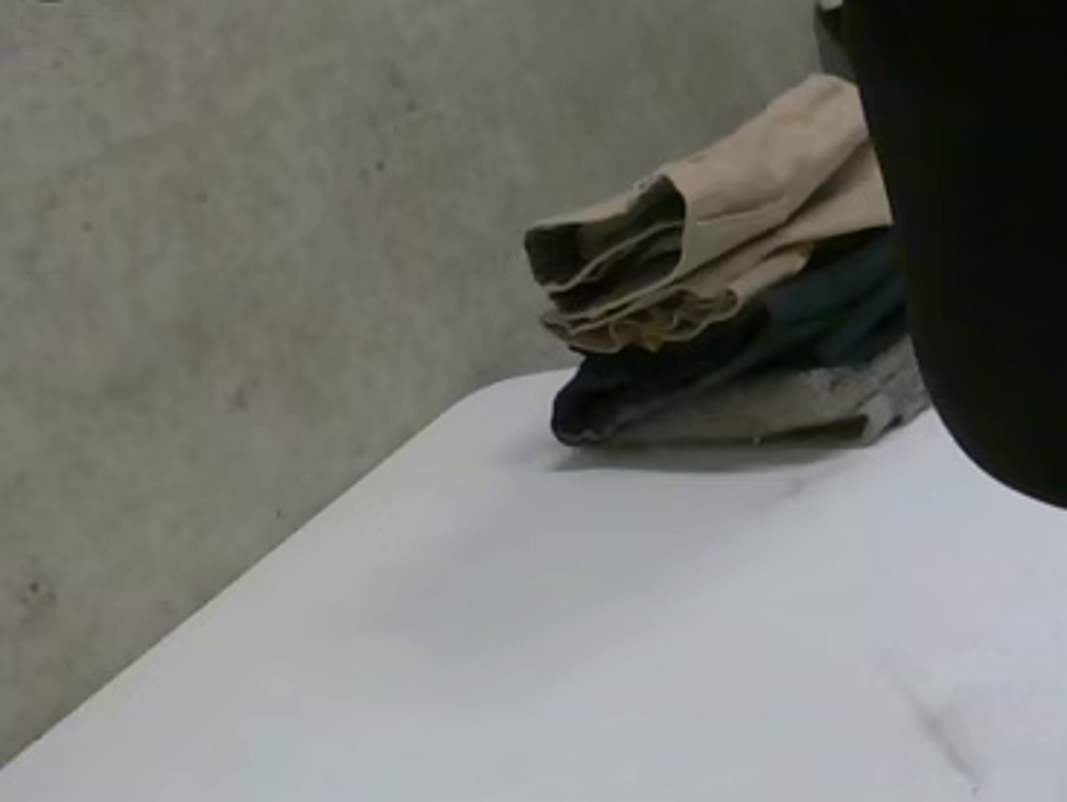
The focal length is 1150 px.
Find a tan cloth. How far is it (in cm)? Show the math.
Pixel: (604, 261)
Endpoints: (684, 162), (730, 249)
Apparent size = √((730 − 684)² + (249 − 162)²) = 98 px
Real size ≈ 4.9 cm
Distance from the camera = focal length × real size ÷ apparent size = 1150 × 4.9 ÷ 98 = 57.5 cm
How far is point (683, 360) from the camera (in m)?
0.62
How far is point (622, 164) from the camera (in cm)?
122.8
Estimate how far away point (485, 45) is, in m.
1.09
